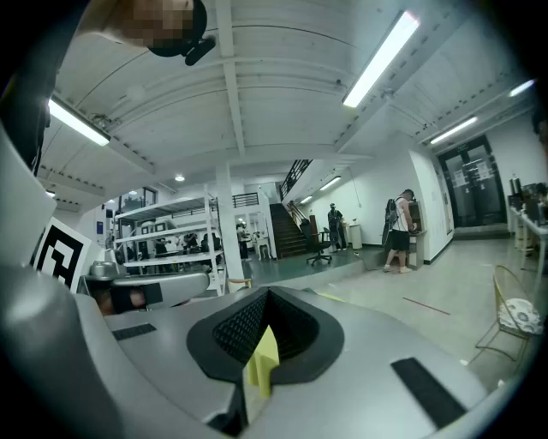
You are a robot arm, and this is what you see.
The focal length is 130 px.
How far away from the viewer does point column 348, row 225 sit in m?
3.58
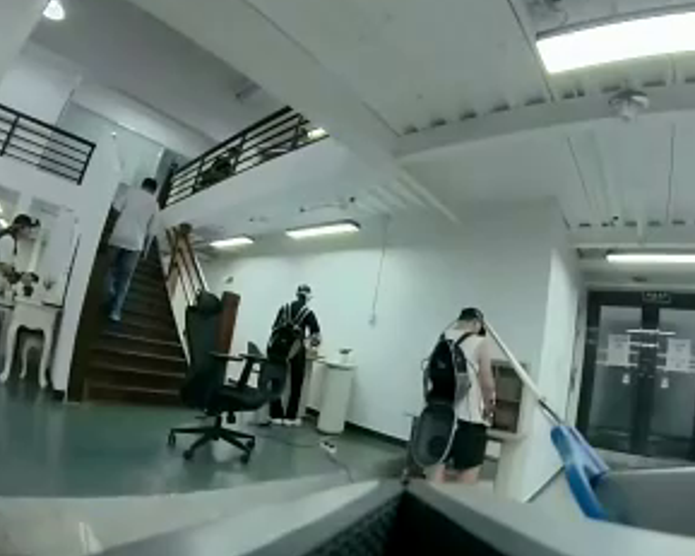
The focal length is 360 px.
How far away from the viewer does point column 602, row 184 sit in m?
2.42
